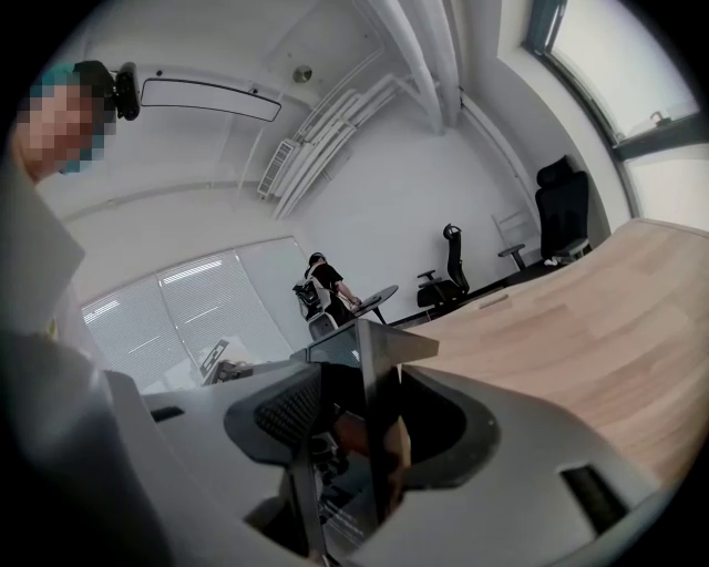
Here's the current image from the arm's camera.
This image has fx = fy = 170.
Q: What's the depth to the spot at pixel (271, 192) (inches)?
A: About 90.9 inches.
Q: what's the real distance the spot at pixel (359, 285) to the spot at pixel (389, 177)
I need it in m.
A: I'd say 1.713 meters.
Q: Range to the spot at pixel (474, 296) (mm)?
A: It's 1949 millimeters away.
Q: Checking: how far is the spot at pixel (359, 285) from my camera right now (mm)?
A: About 2801 millimeters from the camera.
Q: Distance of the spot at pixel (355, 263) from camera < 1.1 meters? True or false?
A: false
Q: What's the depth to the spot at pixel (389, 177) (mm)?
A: Roughly 2081 millimeters.
